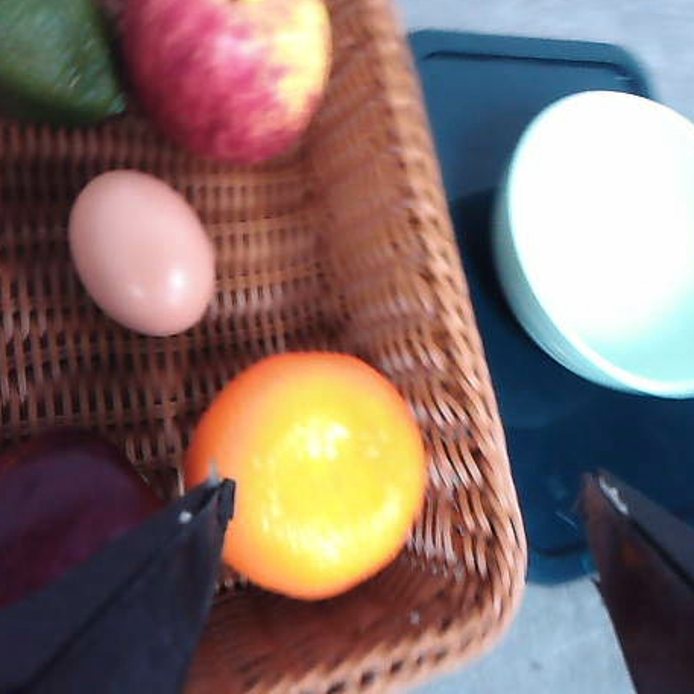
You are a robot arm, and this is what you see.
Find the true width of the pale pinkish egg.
In reality, the pale pinkish egg is 4.2 centimetres wide.
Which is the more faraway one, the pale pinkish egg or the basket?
When the pale pinkish egg and the basket are compared by camera distance, the farther is the basket.
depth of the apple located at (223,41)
The range from the camera to the apple located at (223,41) is 22.2 centimetres.
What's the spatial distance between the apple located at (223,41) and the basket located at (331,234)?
Going straight from the apple located at (223,41) to the basket located at (331,234) covers 8.8 centimetres.
